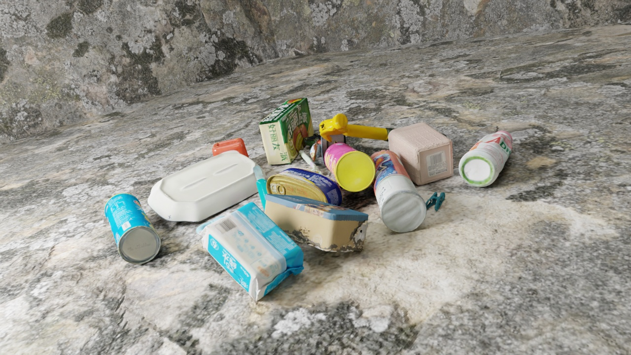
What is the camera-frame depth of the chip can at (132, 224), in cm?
85.0
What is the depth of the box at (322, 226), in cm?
71.4
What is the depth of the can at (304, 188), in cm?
83.5
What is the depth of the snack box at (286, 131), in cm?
120.0
